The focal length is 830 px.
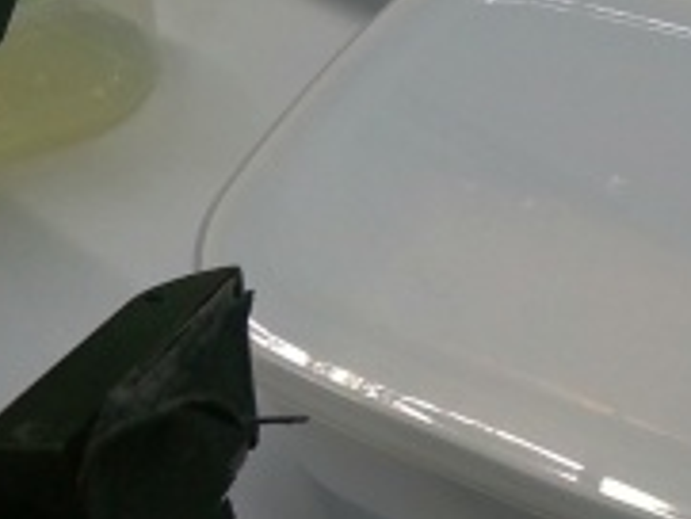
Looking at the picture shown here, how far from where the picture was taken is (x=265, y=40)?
0.938ft

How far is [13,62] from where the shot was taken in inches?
9.38

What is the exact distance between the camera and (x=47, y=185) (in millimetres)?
258

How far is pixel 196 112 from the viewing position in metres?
0.27

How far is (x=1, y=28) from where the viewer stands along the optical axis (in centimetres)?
19.2

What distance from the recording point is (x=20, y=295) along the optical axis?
0.768 feet

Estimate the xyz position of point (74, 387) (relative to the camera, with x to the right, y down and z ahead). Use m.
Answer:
(-0.022, 0.011, 0.074)

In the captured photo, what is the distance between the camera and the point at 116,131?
26.9 centimetres

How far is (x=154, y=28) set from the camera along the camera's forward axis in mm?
282
